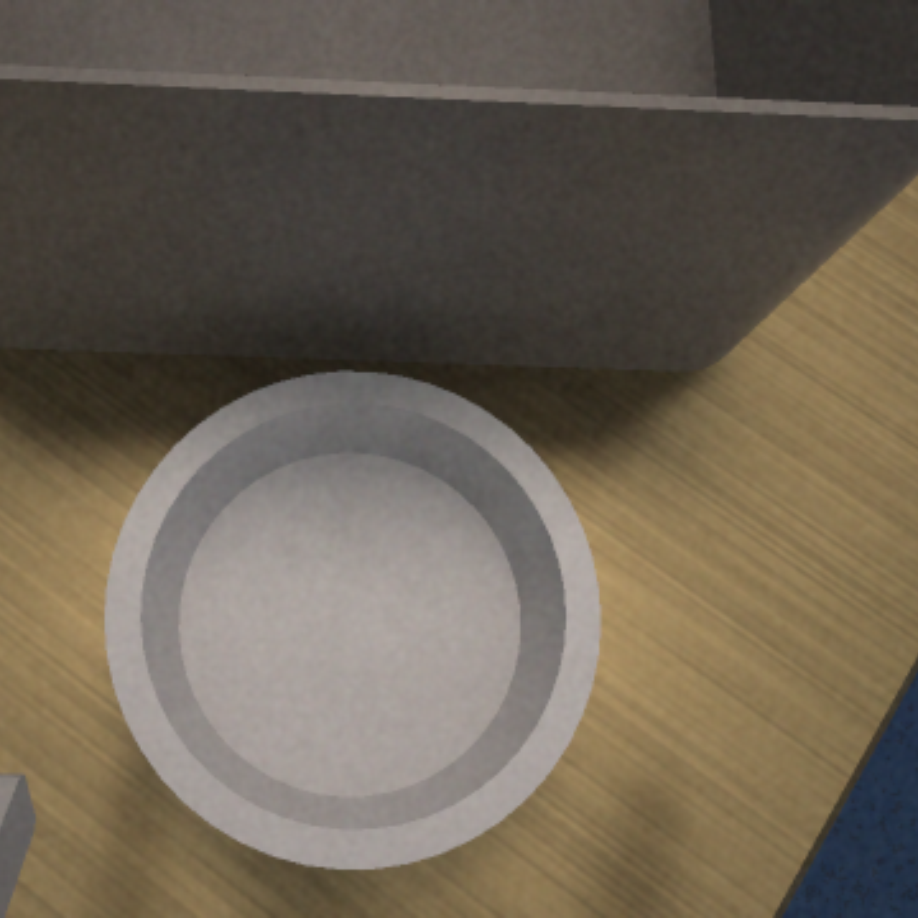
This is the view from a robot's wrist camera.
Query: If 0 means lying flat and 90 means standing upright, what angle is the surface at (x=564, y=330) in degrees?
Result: 90°
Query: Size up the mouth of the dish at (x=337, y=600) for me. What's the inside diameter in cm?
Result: 6 cm
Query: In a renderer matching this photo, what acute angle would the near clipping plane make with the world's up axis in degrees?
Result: 73°
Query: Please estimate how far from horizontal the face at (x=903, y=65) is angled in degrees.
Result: 90°
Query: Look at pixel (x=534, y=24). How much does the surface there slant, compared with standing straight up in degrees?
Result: 90°
